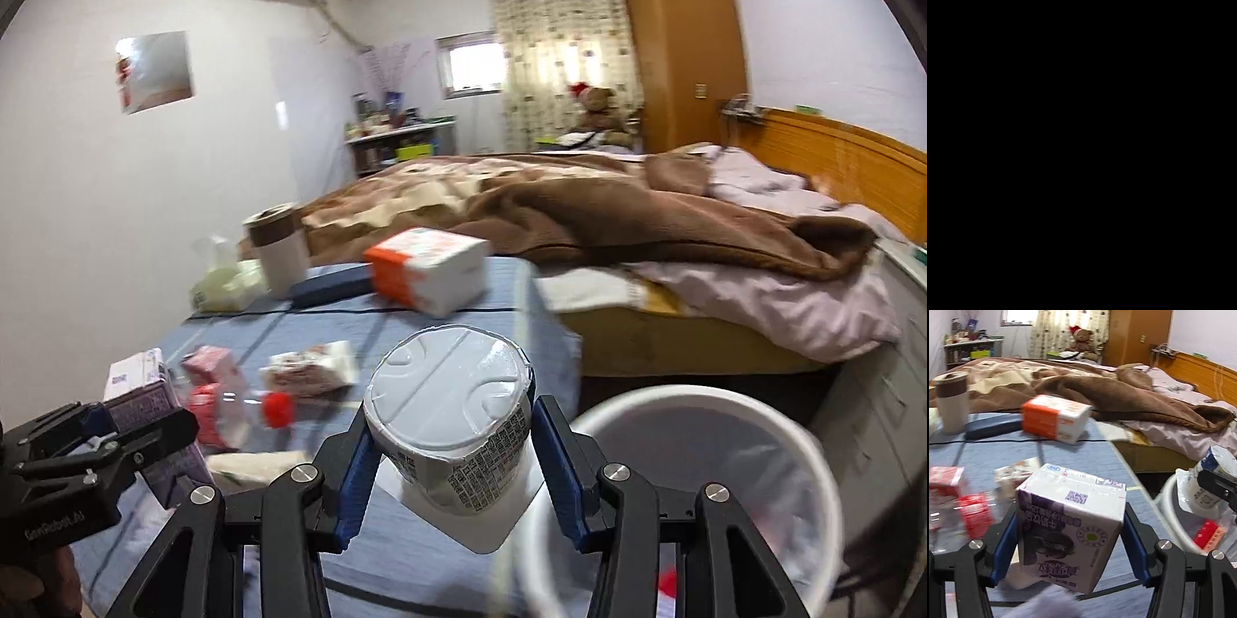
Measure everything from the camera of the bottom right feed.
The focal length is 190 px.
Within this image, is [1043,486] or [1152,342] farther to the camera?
[1152,342]

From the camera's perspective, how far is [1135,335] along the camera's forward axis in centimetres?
170.0

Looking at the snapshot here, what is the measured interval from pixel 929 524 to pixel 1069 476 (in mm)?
225

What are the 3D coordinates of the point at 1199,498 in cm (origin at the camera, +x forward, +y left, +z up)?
(16.9, -11.9, -3.5)

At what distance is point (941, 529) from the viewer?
0.19 meters

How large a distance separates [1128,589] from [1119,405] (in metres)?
0.69

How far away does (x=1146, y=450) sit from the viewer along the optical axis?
75.4cm

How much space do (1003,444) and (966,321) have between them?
2716 mm

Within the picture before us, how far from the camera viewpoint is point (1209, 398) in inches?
43.23

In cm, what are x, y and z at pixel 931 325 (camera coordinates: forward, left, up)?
(115.5, 158.3, 147.9)

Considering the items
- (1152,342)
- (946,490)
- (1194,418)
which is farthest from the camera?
(1152,342)

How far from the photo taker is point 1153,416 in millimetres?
728

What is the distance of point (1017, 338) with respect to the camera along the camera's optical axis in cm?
212.4

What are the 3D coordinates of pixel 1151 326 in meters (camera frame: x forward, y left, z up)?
(1.645, -0.794, 1.505)

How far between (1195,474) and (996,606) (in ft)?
0.80

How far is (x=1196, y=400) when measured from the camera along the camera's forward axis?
1086 mm

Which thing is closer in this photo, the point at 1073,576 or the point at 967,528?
the point at 1073,576

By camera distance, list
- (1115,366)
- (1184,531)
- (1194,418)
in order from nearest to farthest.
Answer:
(1184,531) < (1194,418) < (1115,366)

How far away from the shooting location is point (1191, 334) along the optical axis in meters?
1.39

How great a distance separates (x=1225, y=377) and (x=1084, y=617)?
63.62 inches

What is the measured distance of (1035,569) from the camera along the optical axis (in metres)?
0.11

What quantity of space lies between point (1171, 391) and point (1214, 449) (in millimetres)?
1361

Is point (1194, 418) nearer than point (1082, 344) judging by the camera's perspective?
Yes
